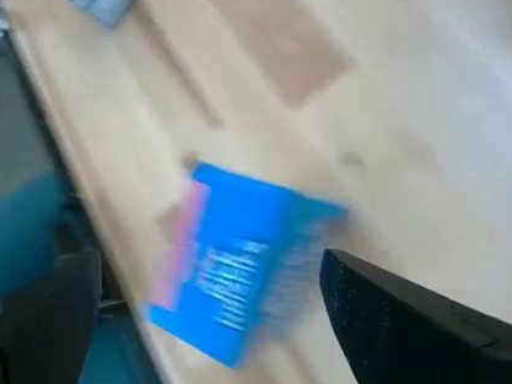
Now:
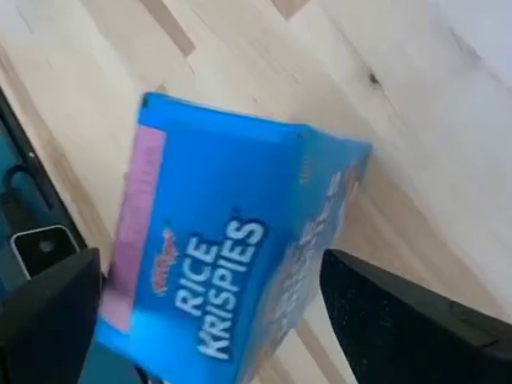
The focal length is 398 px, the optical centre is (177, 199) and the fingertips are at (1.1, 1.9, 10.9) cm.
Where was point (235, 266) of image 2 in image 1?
[250, 269]
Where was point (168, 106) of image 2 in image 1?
[213, 172]
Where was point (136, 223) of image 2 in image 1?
[187, 240]
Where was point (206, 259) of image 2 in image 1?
[231, 264]
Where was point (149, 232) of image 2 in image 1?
[194, 246]
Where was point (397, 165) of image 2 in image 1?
[368, 223]
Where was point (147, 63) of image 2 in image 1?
[185, 132]
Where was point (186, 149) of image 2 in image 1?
[222, 197]
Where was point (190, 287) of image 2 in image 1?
[221, 282]
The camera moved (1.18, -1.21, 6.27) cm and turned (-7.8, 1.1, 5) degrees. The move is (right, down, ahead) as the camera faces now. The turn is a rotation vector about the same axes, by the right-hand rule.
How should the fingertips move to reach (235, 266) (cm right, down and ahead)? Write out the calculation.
Match in image 1: (250, 269)
Lens distortion: small
Without the rotation = (250, 269) rotated by (7.8, -1.1, -5) degrees = (245, 208)
Disparity in y = 208 - 266 = -58 px
Pixels from centre = 208 - 199 = 9 px
Depth = (focal length * move down - pixels from centre * move ahead) / disparity = (398 * (-1.21) - 9 * 6.27) / (-58) = (-481.58 - 56.43) / (-58) = -538.01 / (-58) = 9.3 cm
Right of the camera = (x - centre x) * depth / focal length = (235 - 177) * 9.3 / 398 = 1.4 cm
Down from the camera = (y - centre y) * depth / focal length = (266 - 199) * 9.3 / 398 = 1.6 cm
Offset = (right, down, depth) - fingertips = (1.4, 1.6, 9.3) - (1.1, 1.9, 10.9) = (0.3, -0.3, -1.6) cm
Is that point where the fingertips would close? yes
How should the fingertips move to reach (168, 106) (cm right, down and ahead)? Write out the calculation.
Match in image 1: (213, 172)
Lens distortion: small
Without the rotation = (213, 172) rotated by (7.8, -1.1, -5) degrees = (201, 114)
Disparity in x = 201 - 168 = 33 px
Pixels from centre = 201 - 177 = 24 px
Depth = (focal length * move right - pixels from centre * move ahead) / disparity = (398 * 1.18 - 24 * 6.27) / 33 = (469.64 - 150.48) / 33 = 319.16 / 33 = 9.7 cm
Right of the camera = (x - centre x) * depth / focal length = (168 - 177) * 9.7 / 398 = -0.2 cm
Down from the camera = (y - centre y) * depth / focal length = (106 - 199) * 9.7 / 398 = -2.3 cm
Offset = (right, down, depth) - fingertips = (-0.2, -2.3, 9.7) - (1.1, 1.9, 10.9) = (-1.3, -4.2, -1.2) cm
Is that point where the fingertips would close? no
